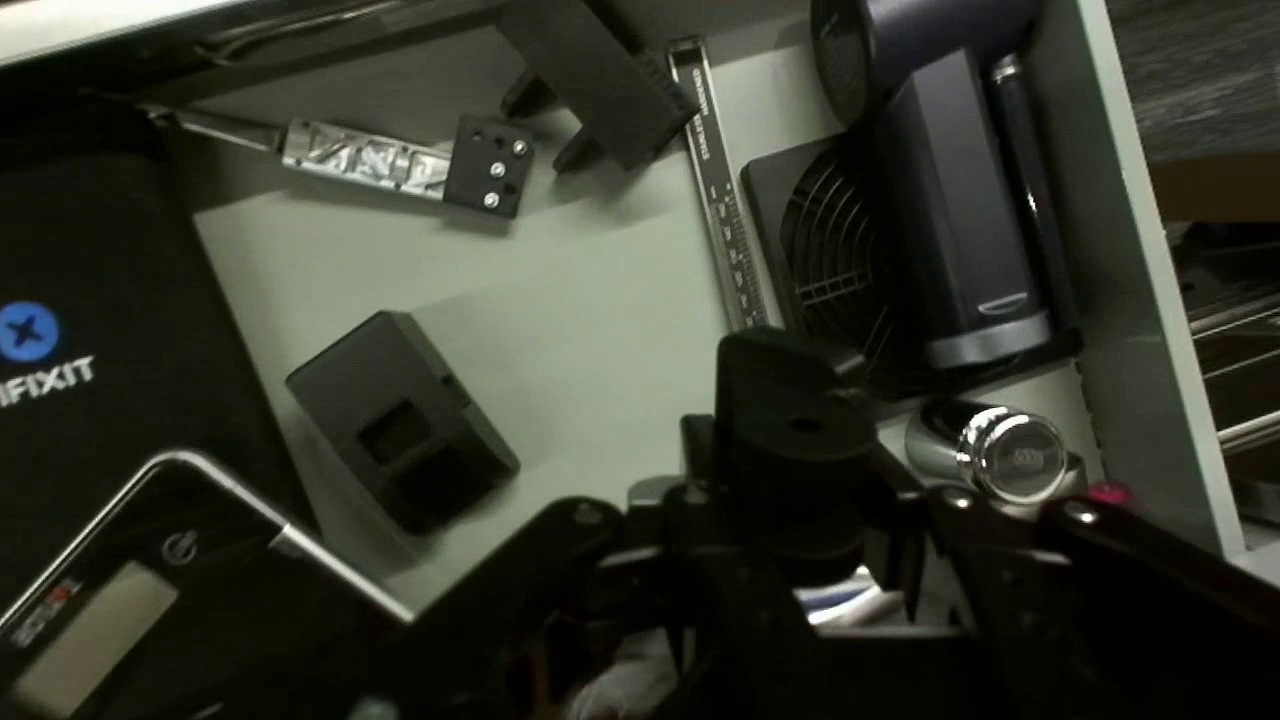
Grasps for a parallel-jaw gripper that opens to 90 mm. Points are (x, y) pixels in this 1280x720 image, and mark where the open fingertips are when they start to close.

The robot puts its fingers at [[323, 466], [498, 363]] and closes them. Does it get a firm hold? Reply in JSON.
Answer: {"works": true}

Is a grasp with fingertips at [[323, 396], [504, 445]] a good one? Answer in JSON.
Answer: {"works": false, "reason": "too_narrow"}

